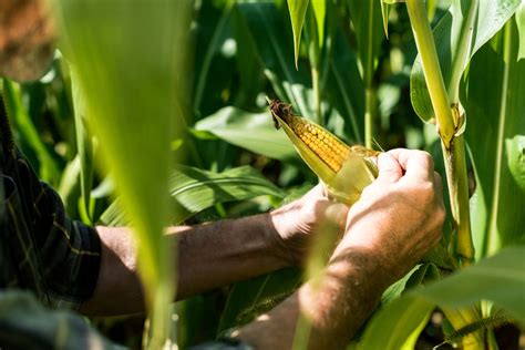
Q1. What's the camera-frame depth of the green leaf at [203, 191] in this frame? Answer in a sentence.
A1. Along the camera's viewing axis, the green leaf at [203, 191] is 81.3 in out.

